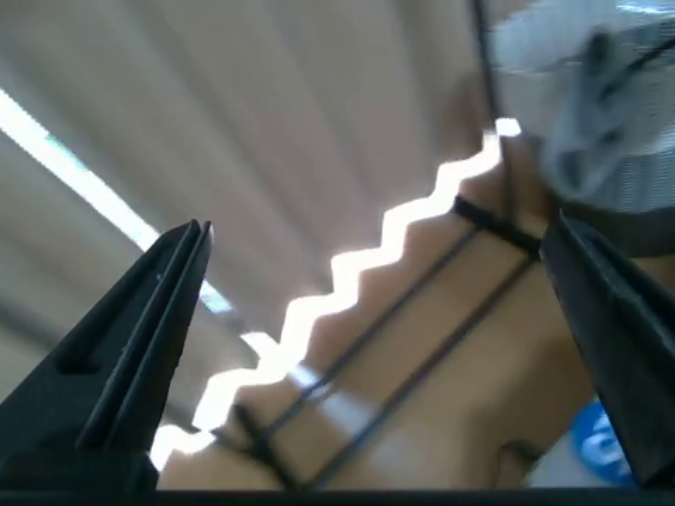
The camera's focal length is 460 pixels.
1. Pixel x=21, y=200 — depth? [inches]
around 25.9 inches
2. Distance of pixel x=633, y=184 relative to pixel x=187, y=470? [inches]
around 41.5 inches
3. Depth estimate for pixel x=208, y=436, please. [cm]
around 105.3 centimetres
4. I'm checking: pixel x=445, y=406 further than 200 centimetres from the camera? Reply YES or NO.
NO
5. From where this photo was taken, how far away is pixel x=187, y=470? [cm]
around 102.9 centimetres
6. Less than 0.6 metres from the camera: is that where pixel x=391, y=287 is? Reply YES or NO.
NO
